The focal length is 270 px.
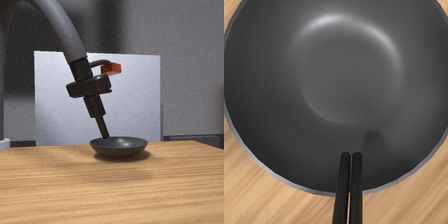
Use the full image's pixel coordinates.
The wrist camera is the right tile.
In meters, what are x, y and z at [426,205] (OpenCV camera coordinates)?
(0.077, 0.079, 0.224)

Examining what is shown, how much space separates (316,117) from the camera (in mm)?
226

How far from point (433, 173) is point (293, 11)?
6.86 inches

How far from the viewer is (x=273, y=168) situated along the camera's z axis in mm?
191

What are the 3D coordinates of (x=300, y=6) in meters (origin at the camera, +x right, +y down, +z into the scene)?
(-0.027, -0.082, 0.215)

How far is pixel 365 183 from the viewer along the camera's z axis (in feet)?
0.633

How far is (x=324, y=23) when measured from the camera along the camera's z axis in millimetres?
225

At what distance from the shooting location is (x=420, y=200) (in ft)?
0.737

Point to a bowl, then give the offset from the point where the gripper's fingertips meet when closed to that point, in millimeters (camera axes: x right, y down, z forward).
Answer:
(340, 87), offset (-6, -52, 59)

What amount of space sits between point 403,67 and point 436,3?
0.055m

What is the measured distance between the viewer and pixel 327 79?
0.227m

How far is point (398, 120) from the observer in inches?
8.58

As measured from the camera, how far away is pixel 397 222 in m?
0.225
